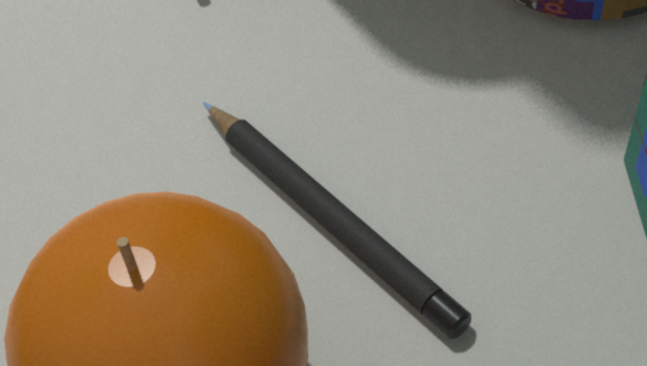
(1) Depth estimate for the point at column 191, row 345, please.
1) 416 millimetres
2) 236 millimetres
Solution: 2)
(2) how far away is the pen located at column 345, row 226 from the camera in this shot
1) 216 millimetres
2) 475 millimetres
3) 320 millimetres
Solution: 3)
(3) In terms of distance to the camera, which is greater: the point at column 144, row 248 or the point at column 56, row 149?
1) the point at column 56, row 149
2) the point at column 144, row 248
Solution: 1)
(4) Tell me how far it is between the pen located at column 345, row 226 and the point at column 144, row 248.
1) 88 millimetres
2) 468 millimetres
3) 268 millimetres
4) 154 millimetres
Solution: 1)
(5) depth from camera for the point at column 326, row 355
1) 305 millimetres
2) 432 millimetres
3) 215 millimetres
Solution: 1)
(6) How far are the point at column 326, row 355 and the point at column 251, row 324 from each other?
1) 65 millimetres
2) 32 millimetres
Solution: 1)
